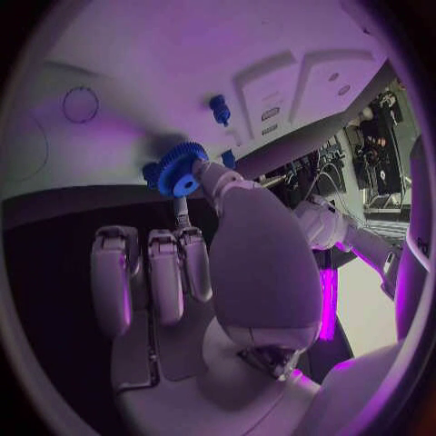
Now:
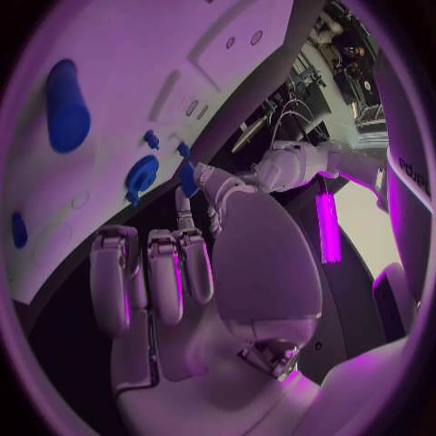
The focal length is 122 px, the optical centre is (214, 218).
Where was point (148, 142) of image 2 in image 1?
[215, 109]
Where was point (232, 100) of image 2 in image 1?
[286, 139]
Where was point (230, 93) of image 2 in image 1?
[291, 129]
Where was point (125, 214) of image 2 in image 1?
[130, 196]
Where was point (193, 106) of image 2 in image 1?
[271, 113]
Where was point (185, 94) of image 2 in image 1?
[279, 90]
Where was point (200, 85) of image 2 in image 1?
[290, 95]
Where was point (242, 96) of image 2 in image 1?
[293, 142]
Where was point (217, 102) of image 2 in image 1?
[280, 130]
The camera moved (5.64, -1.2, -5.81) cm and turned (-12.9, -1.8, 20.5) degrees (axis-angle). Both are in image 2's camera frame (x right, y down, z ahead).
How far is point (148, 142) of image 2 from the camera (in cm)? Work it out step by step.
Same point in image 1: (215, 109)
Lens distortion: too large to triangulate
Depth ~ 12.7 cm
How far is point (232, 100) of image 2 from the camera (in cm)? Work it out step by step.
Same point in image 1: (286, 139)
Lens distortion: too large to triangulate
Depth ~ 23.5 cm
